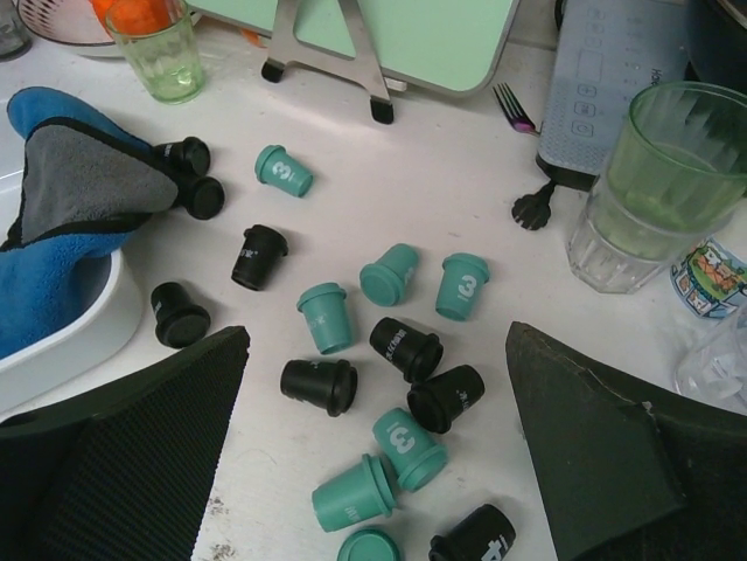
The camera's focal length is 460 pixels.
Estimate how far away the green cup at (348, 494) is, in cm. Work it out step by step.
Real size ≈ 4.4 cm
Opposite edges: (314, 506), (387, 482)
Size in pixels = sqrt((387 - 314)^2 + (506 - 482)^2) = 77 px
Depth = focal length * real size / size in pixels = 460 * 4.4 / 77 = 26.3 cm
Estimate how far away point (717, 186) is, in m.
0.24
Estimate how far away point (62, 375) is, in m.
0.30
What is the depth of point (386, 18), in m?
0.39
